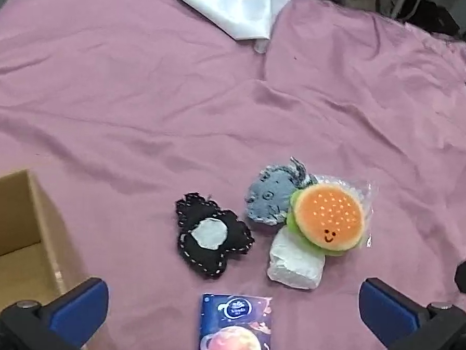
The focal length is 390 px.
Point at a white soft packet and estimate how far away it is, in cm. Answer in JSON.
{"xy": [297, 264], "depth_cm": 28.3}
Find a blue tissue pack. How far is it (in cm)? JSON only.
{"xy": [235, 340], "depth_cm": 25.7}
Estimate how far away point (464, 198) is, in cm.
37.4
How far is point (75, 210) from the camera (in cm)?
30.7
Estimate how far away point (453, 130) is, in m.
0.483
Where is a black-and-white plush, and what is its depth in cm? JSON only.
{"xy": [211, 240], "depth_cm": 29.8}
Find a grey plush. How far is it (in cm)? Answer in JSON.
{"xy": [272, 193], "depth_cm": 32.2}
